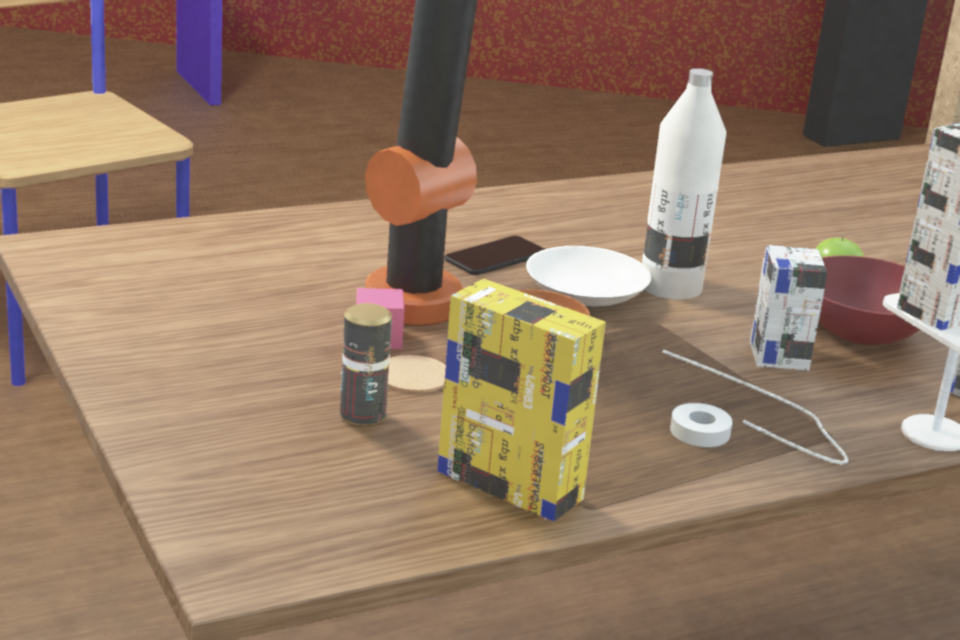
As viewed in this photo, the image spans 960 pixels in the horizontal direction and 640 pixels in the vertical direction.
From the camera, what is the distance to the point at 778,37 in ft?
17.363

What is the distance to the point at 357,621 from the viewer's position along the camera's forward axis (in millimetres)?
2635

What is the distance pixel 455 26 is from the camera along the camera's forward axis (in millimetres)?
1902

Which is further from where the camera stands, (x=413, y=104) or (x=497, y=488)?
(x=413, y=104)

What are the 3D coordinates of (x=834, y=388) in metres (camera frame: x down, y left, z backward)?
(0.086, -0.443, -1.991)

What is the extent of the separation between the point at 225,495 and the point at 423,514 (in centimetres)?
20.7

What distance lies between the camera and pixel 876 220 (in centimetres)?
254.1

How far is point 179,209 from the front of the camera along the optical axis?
10.991 ft

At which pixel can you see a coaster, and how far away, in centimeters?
[415,374], 192.5 centimeters

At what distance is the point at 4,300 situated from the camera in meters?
3.617

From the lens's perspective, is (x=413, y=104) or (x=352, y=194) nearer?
(x=413, y=104)

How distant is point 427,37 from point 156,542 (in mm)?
702

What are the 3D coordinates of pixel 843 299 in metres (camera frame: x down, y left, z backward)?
(-0.028, -0.502, -2.202)

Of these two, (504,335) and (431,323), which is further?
(431,323)

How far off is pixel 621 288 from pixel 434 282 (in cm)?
28.8

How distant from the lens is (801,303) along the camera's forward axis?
1991 millimetres

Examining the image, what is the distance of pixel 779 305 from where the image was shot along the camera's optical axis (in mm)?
1993

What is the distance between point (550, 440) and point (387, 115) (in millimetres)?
3508
